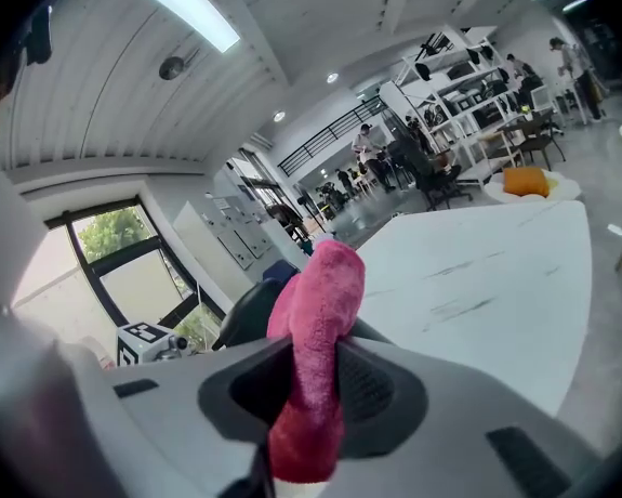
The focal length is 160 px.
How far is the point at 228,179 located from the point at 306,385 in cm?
383.8

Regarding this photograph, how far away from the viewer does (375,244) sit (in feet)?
2.09

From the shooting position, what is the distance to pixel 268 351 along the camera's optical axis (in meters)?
0.07

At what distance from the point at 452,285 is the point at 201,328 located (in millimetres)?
2265

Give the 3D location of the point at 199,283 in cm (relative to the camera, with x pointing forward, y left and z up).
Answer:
(169.3, 132.0, -39.7)

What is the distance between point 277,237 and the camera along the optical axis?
97.68 inches

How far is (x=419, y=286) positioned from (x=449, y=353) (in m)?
0.17

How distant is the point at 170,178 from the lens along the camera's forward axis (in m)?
1.77

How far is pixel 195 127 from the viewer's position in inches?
65.11

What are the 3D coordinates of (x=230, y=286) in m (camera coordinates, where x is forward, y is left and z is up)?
(1.626, 0.862, -0.398)

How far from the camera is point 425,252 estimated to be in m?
0.38

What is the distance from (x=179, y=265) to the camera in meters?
1.62

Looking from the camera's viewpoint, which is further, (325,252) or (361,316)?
(361,316)

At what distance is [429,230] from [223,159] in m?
3.11

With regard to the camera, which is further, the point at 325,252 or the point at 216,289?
the point at 216,289

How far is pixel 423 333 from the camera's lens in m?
0.22

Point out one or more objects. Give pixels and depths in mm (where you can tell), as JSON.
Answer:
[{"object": "black chair", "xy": [241, 310]}, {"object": "cloth", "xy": [316, 337], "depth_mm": 82}]

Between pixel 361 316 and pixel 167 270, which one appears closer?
pixel 361 316
